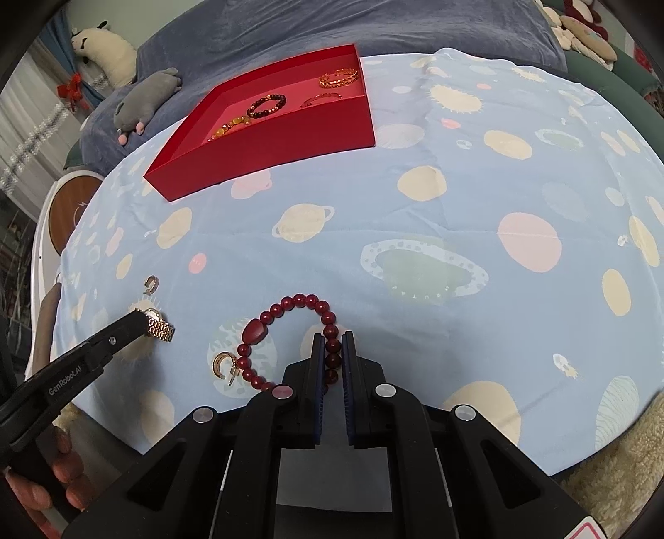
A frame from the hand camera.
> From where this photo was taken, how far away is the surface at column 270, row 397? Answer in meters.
About 0.075 m
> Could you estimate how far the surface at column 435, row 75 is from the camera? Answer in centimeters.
About 23.7 cm
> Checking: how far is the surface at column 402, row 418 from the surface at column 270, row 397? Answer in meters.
About 0.041 m
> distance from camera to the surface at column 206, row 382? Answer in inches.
About 5.6 in
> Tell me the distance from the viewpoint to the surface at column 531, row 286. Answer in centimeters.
About 11.5 cm
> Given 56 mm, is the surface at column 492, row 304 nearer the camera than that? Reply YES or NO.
NO
